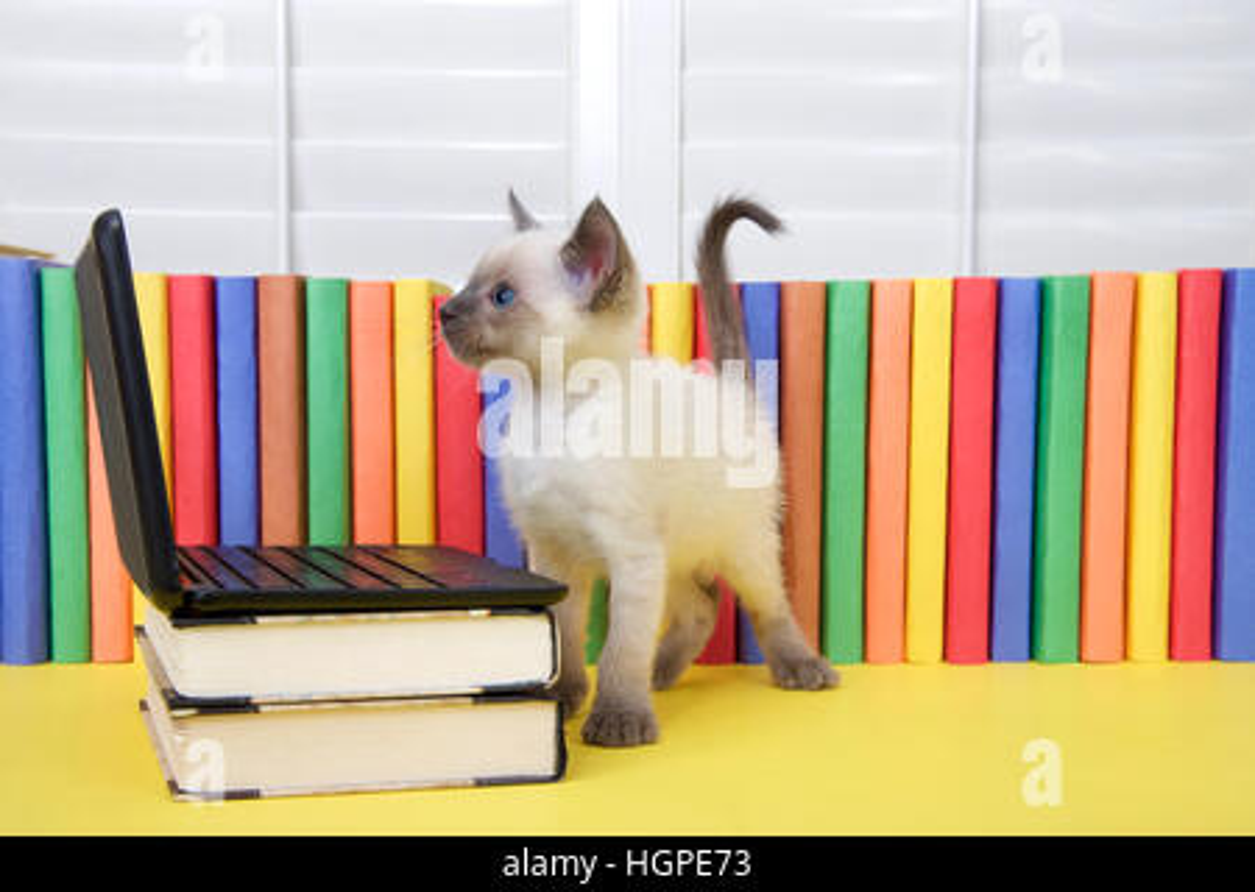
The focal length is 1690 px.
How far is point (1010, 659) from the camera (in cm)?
92.0
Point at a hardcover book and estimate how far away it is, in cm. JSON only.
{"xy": [352, 745], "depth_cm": 70.6}
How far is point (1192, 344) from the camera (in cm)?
91.1
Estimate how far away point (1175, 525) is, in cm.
92.0
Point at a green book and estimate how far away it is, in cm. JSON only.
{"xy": [65, 469], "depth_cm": 89.6}
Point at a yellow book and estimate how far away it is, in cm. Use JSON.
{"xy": [1150, 466], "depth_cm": 91.5}
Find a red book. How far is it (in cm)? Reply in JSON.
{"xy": [1195, 464], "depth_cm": 91.6}
